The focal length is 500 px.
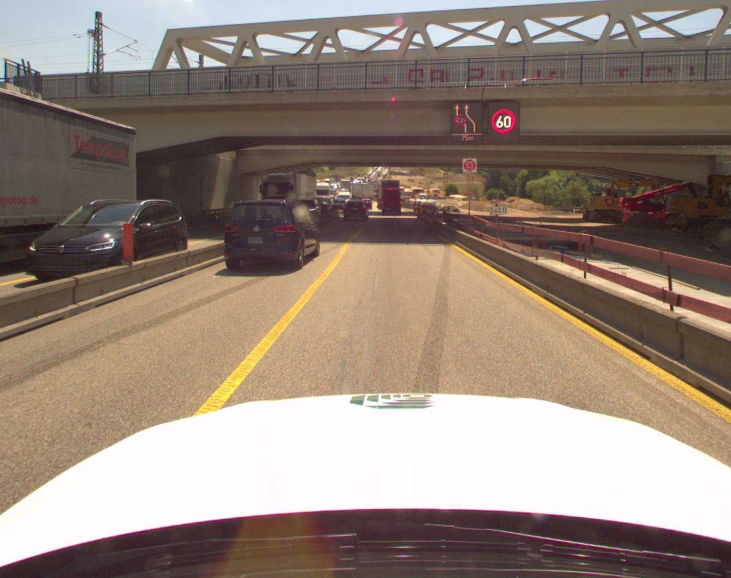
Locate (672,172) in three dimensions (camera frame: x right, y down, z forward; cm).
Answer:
(2949, -1089, 4597)

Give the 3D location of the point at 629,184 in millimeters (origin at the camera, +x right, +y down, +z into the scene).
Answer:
(24456, -9413, 44615)

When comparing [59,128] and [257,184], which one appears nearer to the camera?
[59,128]

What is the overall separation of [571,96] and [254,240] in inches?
607

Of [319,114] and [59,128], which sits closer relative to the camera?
[59,128]

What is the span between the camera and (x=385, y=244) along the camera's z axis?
18645 mm

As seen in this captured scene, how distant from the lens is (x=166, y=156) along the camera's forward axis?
32360 millimetres

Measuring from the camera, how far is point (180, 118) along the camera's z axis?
86.2ft

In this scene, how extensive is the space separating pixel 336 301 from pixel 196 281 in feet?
11.9

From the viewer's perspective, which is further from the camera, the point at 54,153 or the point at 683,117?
the point at 683,117

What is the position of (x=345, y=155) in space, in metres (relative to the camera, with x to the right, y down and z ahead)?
(-2.21, -14.63, 54.65)

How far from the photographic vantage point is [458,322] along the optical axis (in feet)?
21.7

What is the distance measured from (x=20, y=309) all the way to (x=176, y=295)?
259 centimetres

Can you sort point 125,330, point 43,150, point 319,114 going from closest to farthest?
1. point 125,330
2. point 43,150
3. point 319,114

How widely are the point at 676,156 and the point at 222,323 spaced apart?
169 ft

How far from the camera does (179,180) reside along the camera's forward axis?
41872 millimetres

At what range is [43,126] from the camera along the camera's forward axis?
1175 centimetres

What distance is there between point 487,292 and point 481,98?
14.5 meters

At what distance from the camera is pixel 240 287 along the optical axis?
31.4ft

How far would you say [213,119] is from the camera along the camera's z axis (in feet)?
84.4

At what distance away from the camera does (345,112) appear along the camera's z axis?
2363 cm

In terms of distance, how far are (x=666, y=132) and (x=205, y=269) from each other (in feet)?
63.3

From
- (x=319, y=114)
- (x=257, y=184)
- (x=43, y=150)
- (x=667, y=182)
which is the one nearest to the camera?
(x=43, y=150)
